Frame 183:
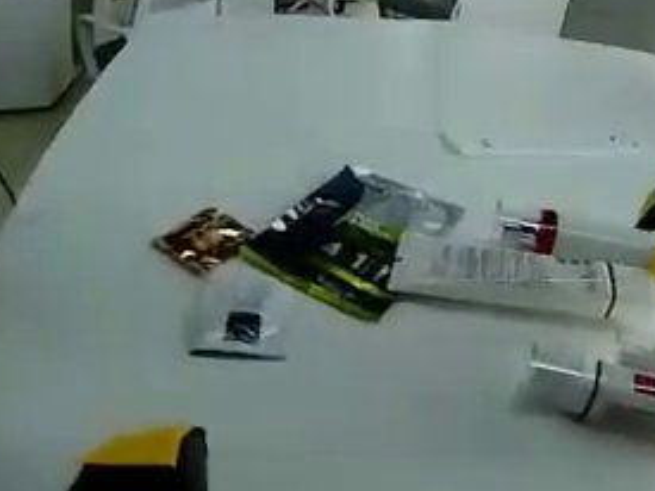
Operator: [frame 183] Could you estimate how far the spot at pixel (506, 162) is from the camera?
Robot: Roughly 49.0cm.
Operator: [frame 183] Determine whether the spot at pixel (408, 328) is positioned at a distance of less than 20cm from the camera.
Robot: no
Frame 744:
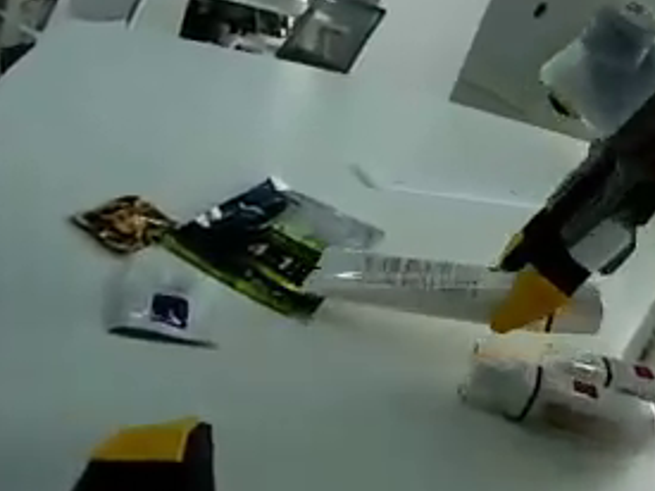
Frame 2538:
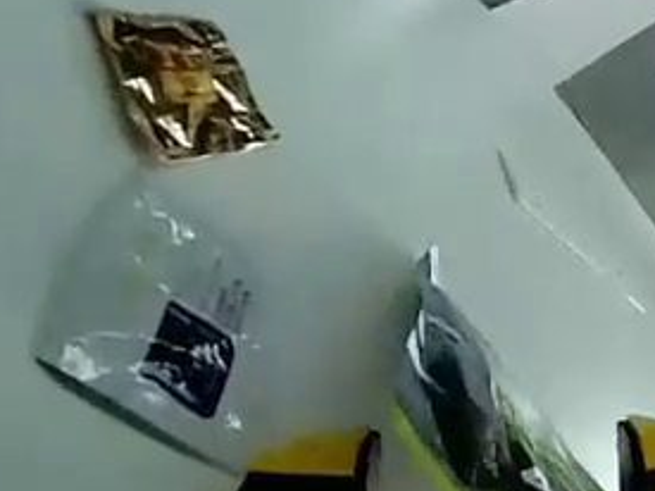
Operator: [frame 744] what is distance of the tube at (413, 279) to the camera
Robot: Around 30.6cm.
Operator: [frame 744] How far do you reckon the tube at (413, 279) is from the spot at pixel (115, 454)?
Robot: Roughly 23.4cm.
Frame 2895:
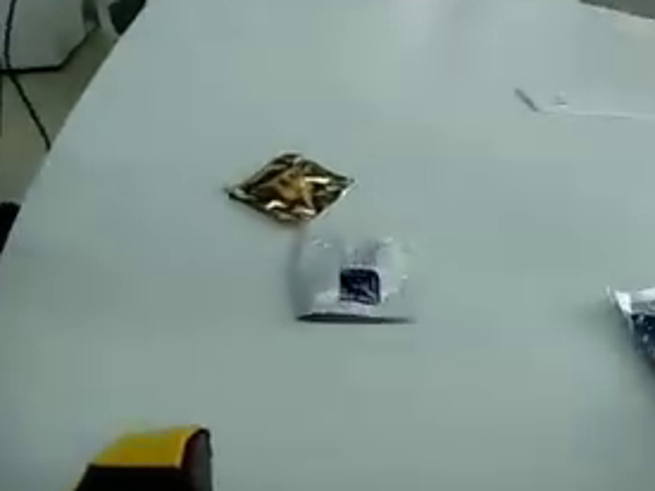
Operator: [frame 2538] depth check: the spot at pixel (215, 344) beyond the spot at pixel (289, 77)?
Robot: no
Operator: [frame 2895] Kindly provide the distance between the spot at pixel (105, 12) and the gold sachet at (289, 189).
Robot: About 188.5cm.
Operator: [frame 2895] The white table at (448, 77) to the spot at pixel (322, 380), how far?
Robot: Roughly 38.1cm.
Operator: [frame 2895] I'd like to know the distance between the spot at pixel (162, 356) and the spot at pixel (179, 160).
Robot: That's roughly 16.5cm.
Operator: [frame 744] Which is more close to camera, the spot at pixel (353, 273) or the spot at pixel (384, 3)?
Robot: The spot at pixel (353, 273), I think.
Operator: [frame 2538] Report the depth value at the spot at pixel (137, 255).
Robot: The camera is 12.4cm from the spot at pixel (137, 255).
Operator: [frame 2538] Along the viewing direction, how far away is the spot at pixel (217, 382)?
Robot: Close to 12.3cm.
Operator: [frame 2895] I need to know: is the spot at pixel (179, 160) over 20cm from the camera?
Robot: yes
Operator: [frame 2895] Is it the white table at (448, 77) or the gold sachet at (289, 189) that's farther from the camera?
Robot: That would be the white table.
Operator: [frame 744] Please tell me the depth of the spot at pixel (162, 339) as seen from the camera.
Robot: The camera is 25.8cm from the spot at pixel (162, 339).
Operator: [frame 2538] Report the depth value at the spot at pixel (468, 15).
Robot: I'd estimate 62.6cm.
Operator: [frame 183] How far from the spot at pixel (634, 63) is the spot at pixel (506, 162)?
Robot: approx 74.8cm
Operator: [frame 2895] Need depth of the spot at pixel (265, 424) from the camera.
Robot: 20.7cm.
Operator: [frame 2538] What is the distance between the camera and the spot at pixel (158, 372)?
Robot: Its depth is about 11.2cm.
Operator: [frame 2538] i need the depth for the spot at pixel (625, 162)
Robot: I'd say 267.8cm.
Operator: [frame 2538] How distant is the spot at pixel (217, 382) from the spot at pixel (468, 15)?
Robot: My estimate is 65.0cm.
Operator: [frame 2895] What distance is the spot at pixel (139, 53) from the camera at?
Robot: Depth: 49.8cm.
